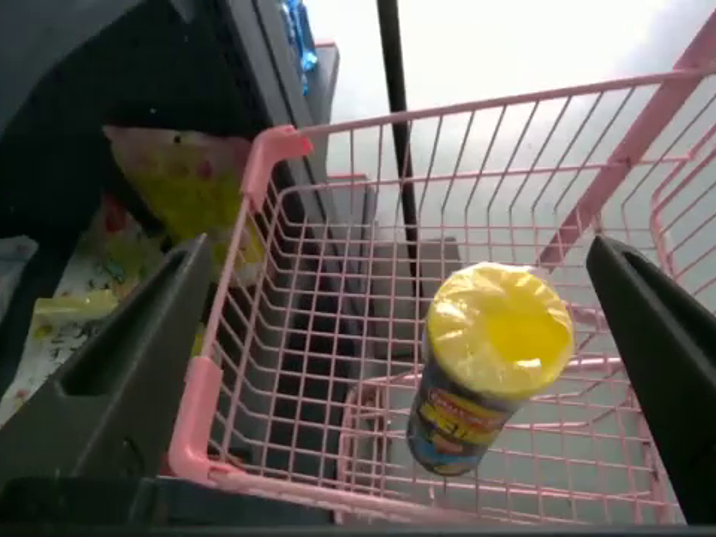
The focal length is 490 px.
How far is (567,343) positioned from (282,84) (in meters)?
0.401

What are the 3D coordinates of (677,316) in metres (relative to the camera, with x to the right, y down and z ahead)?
(0.061, 0.009, 0.092)

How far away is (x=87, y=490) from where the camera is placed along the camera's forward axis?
0.203 ft

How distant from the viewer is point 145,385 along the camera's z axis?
0.084 metres

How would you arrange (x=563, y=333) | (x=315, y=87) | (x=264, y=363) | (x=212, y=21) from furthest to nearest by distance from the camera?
(x=315, y=87), (x=264, y=363), (x=212, y=21), (x=563, y=333)

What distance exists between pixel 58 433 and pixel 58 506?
12 mm

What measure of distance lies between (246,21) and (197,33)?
0.174 ft

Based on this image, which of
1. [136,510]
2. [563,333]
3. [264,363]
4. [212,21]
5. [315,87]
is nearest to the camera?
[136,510]

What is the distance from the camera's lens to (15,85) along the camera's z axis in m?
0.212

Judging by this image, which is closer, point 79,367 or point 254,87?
point 79,367

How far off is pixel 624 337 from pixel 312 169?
479 mm

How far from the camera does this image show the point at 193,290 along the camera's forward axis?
10.8 cm

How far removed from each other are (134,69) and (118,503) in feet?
1.470

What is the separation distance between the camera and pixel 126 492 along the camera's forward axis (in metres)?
0.063

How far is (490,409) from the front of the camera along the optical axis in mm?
230

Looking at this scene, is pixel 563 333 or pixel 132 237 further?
pixel 132 237

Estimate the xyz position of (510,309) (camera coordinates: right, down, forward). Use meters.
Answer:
(0.071, 0.019, 0.225)

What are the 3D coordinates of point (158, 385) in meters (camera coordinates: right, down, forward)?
(-0.036, 0.022, 0.090)

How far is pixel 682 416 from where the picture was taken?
8.4 cm

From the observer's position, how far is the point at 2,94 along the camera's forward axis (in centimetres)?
20.5

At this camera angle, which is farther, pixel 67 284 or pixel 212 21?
pixel 67 284

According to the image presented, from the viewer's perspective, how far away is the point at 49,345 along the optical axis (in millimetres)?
542

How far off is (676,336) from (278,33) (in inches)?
19.33
